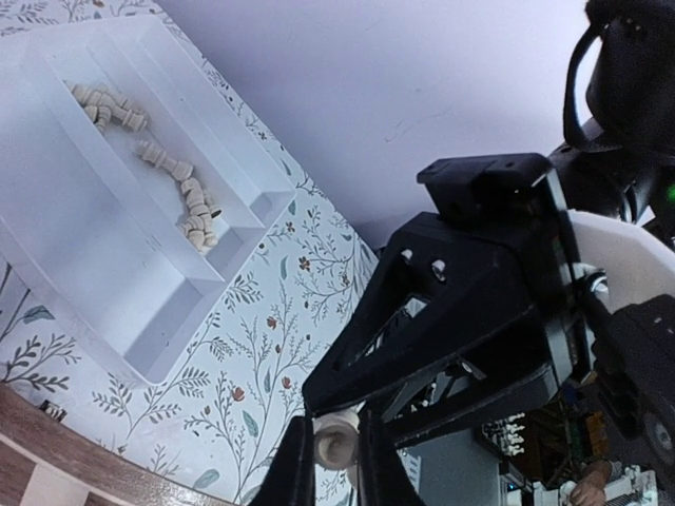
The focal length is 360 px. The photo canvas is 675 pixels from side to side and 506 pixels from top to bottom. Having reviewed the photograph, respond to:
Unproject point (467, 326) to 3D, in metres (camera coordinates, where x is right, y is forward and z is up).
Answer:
(0.037, 0.095, -0.022)

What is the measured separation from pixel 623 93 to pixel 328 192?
0.498 metres

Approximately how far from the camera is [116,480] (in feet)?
0.455

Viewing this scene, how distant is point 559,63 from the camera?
1.262 feet

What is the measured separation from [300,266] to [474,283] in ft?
1.023

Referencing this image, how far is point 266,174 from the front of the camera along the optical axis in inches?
15.07

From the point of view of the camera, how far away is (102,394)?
0.577ft

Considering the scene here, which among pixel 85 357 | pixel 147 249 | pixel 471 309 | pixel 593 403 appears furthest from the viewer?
pixel 593 403

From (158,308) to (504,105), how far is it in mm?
487

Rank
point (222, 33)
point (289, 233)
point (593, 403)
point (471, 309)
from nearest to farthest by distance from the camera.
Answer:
point (471, 309) → point (289, 233) → point (222, 33) → point (593, 403)

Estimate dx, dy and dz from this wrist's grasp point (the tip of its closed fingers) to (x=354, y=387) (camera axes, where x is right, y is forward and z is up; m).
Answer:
(0.006, 0.011, 0.009)

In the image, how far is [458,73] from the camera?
16.95 inches

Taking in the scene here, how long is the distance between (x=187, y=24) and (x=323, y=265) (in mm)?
408

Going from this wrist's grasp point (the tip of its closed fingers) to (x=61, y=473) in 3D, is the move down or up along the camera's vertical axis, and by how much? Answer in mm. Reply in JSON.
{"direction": "down", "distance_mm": 60}

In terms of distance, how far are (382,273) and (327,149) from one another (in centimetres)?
42.7

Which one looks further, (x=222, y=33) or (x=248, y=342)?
(x=222, y=33)

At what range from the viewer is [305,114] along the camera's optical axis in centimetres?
50.2

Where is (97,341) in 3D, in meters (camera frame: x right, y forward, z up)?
(-0.129, 0.163, -0.051)

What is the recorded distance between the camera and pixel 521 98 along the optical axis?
0.431 metres

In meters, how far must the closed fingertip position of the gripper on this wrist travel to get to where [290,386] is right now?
0.227

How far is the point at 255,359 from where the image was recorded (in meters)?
0.289

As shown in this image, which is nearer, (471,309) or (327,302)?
(471,309)

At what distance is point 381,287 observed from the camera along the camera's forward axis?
135mm

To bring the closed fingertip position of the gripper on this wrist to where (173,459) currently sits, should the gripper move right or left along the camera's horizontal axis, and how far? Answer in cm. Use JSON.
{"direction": "left", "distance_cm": 10.5}

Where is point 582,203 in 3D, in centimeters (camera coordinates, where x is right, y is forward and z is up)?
(9.8, 11.8, 1.7)

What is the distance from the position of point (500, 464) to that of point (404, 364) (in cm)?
78.2

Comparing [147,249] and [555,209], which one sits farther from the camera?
[147,249]
